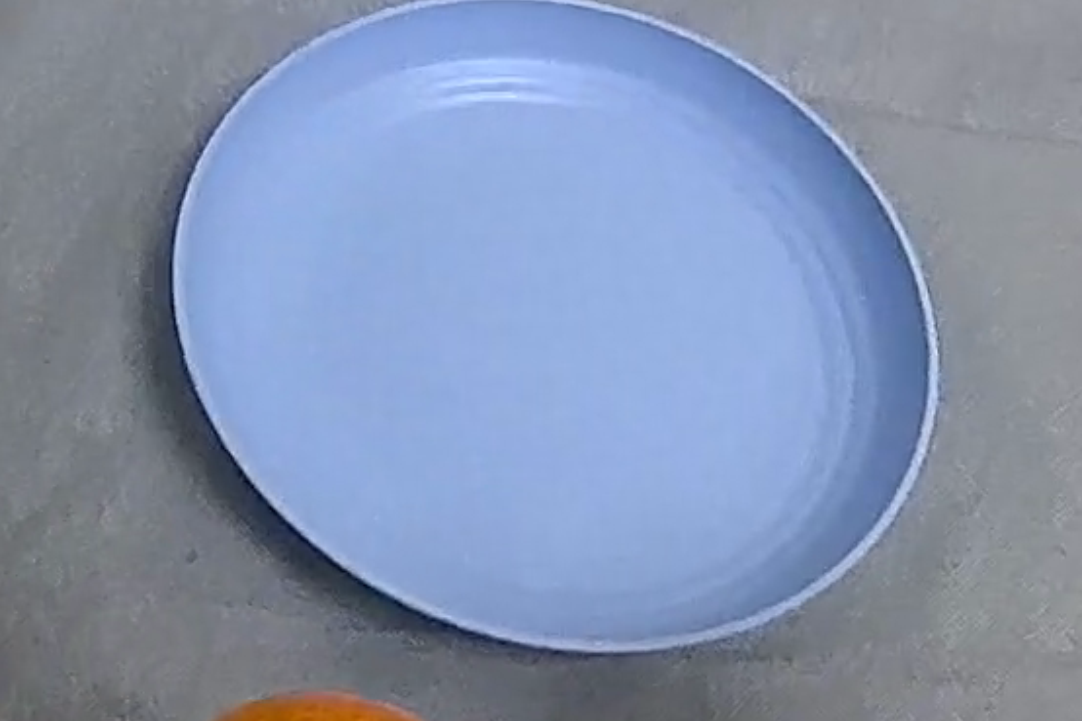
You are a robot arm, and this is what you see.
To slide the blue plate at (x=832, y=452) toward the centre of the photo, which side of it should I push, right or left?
right
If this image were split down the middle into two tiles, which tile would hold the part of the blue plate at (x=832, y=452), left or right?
right
